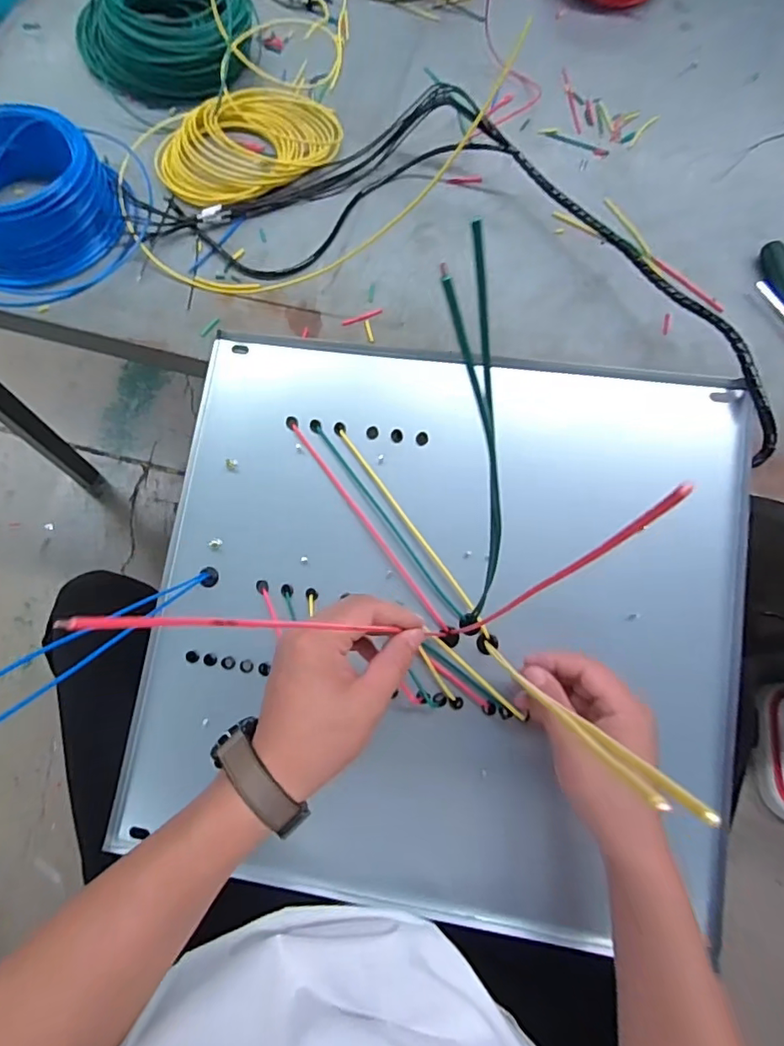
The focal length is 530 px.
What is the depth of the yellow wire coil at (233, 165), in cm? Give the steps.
Opposite edges: (160, 182), (329, 108)
True size ≈ 22.9 cm
Apparent size = √((329 - 160)² + (182 - 108)²) = 184 px
Distance from the camera = focal length × true size / apparent size = 530 × 22.9 / 184 = 66.0 cm
